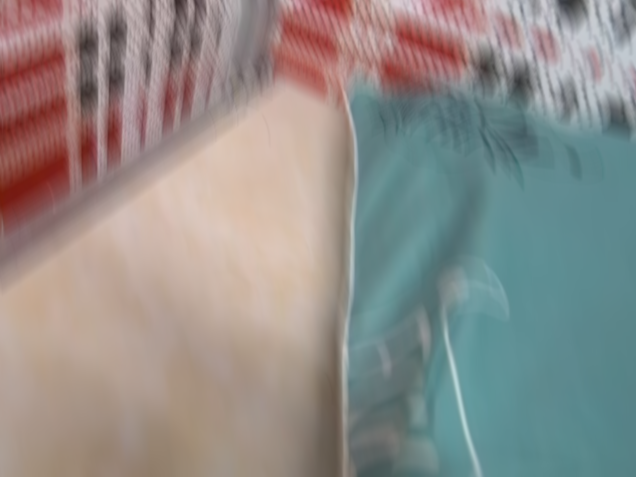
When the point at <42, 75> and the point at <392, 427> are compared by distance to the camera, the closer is the point at <392, 427>.
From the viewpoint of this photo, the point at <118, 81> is 367 mm away.
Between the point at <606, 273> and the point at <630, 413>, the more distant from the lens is the point at <606, 273>.
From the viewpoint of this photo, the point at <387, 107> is 428 mm away.
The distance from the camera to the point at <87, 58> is 320 mm.
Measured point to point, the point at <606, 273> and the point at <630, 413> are 86 mm apart.
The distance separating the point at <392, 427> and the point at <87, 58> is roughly 298 mm.
